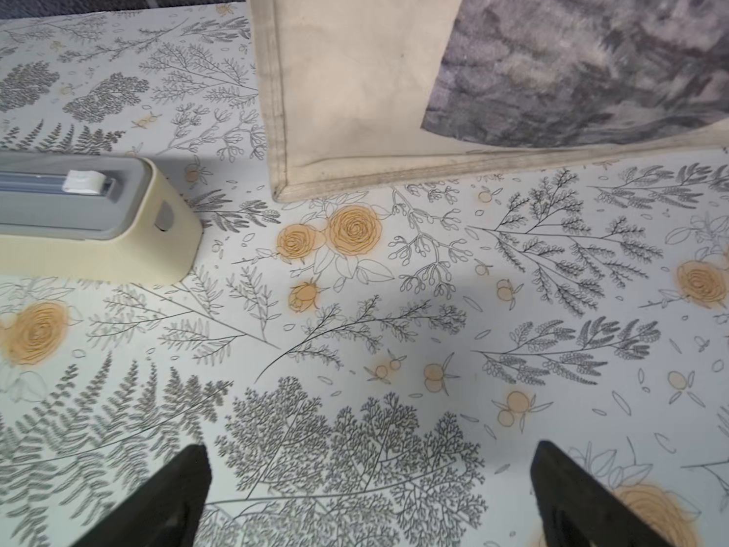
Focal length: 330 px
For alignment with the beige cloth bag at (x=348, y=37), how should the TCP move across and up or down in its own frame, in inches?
0.4 left and 4.5 up
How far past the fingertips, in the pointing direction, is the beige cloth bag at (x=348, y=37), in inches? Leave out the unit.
5.2
